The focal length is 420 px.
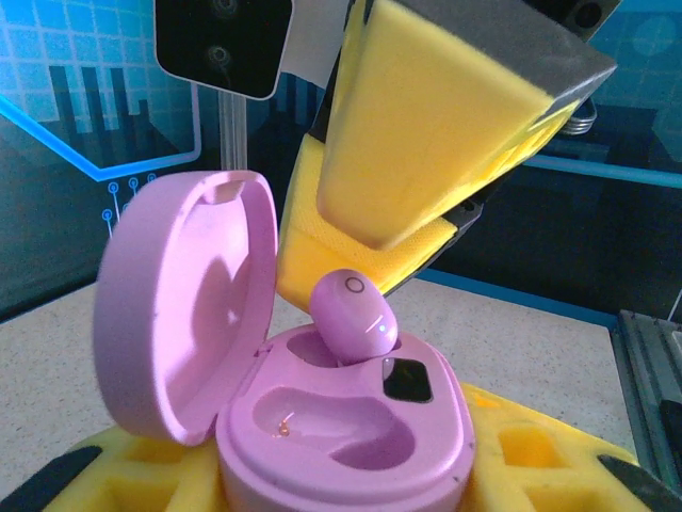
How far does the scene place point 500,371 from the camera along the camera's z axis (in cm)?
48.9

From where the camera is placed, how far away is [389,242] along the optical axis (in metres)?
0.073

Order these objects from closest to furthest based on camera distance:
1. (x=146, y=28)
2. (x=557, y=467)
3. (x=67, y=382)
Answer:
(x=557, y=467) < (x=67, y=382) < (x=146, y=28)

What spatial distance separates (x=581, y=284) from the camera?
65.0cm

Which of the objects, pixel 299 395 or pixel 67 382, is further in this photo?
pixel 67 382

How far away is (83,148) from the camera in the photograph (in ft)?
1.907

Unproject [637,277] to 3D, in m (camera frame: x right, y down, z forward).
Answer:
(0.443, 0.033, 0.612)

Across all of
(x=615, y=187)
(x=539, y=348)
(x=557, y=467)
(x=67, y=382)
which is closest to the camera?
(x=557, y=467)

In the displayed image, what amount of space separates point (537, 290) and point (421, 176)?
0.693 m

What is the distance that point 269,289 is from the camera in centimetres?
9.8

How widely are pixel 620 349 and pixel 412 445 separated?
626 mm

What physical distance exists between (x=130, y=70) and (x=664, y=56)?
2.400 ft

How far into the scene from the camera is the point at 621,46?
533mm

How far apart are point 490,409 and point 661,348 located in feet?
2.066

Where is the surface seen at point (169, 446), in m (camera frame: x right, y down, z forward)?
(-0.026, 0.029, 0.063)

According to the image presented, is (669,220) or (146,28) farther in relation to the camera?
(146,28)

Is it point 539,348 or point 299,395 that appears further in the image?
point 539,348

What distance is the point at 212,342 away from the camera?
8.1cm

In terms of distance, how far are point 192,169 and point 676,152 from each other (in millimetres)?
757

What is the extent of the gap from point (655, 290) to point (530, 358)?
0.851 ft

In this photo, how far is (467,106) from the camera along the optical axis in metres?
0.066

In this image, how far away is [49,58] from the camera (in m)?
0.517

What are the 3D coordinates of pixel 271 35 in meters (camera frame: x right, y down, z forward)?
(-0.023, -0.073, 0.136)
